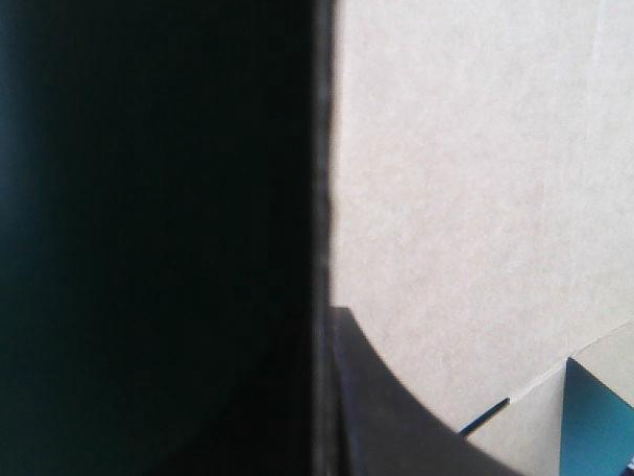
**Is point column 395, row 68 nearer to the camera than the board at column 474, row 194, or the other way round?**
point column 395, row 68

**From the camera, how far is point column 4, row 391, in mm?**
121 millimeters

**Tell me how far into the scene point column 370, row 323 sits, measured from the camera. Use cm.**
19 centimeters

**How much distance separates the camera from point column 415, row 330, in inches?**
8 inches

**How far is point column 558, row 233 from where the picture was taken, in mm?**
262 millimeters

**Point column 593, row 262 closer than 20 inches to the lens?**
yes

